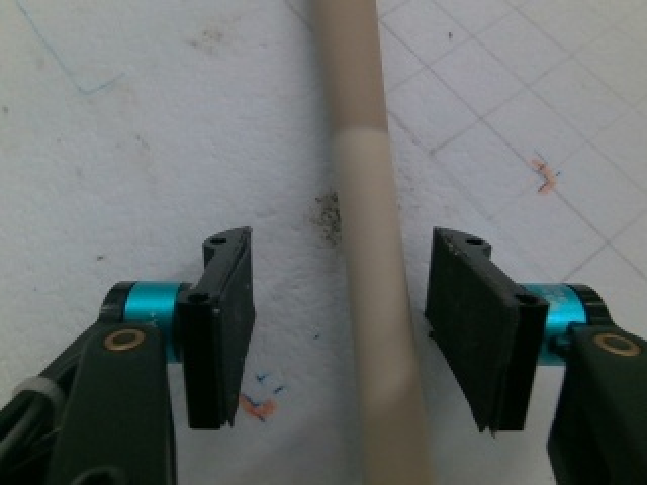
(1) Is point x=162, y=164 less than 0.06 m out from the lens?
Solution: no
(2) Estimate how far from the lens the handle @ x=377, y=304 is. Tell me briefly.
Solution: It's roughly 0.092 m from the lens.
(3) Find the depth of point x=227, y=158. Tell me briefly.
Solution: 0.124 m or so.
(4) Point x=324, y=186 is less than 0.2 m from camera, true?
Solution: yes
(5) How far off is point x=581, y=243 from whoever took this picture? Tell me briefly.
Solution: About 0.120 m.
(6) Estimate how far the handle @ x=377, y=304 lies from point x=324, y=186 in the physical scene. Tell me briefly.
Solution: Roughly 0.042 m in a straight line.
